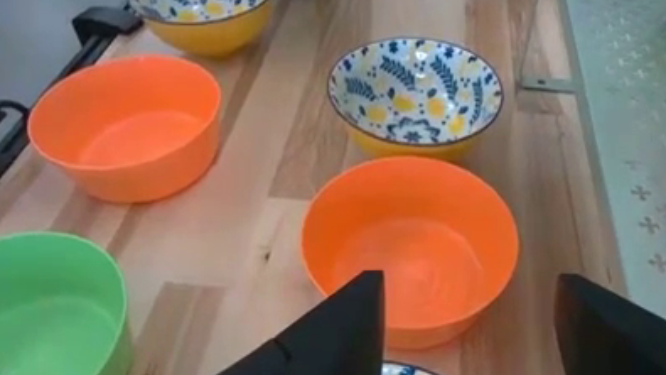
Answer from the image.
Operator: teleop check: sideways distance from claw to the green mini bowl seen at (2, 325) in cm? Just the number. Use signs: + is right.
Robot: -23.5
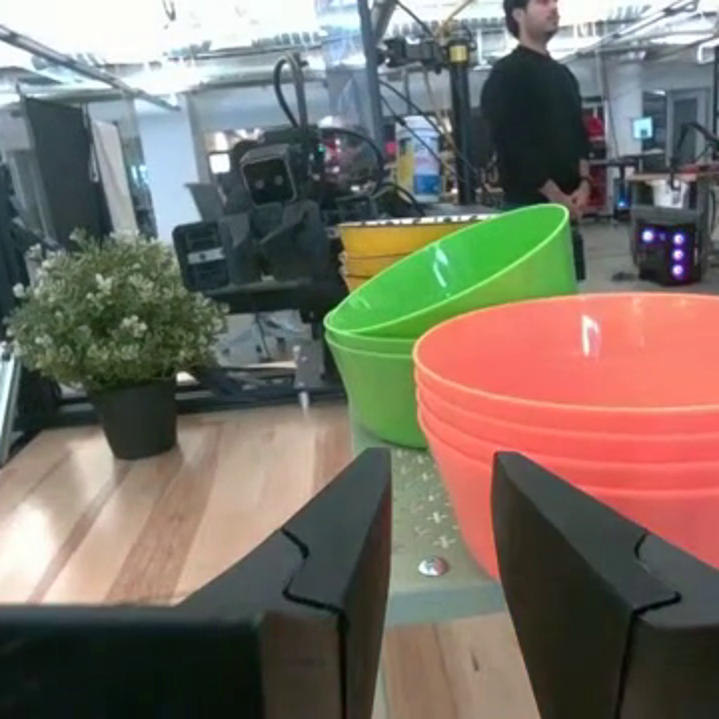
Operator: teleop check: sideways distance from claw to the top orange bowl seen at (602, 362) in cm? Just the number. Count right as positive.
Robot: +7.1
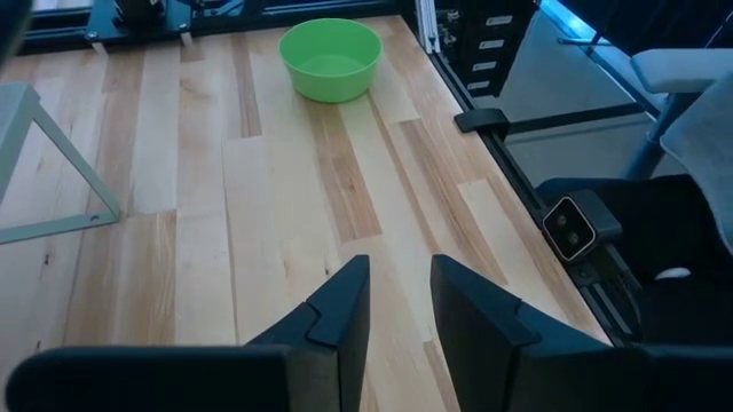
Operator: teleop check: sideways distance from claw to the plain bright green round bowl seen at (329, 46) in cm? Just the number. Use signs: + is right.
Robot: -6.2
